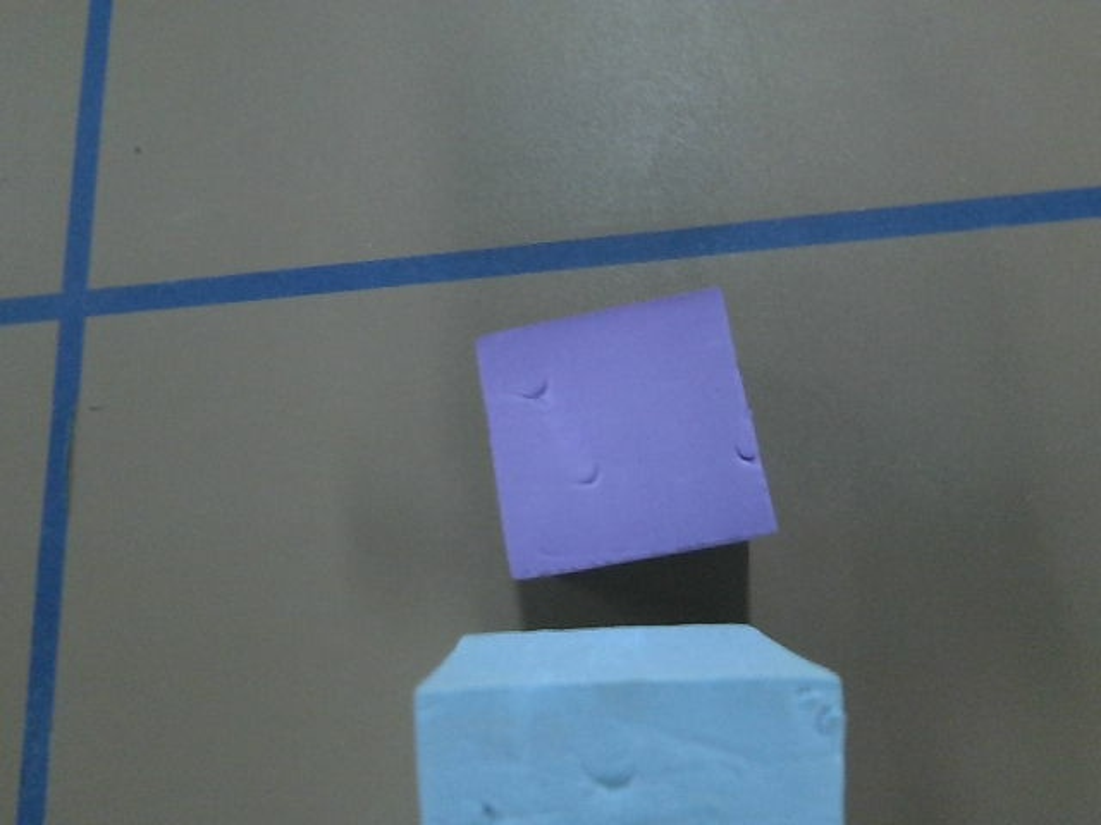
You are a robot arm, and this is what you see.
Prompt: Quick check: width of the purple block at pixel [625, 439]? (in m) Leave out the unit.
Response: 0.064

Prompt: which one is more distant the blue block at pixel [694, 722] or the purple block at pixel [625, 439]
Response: purple block

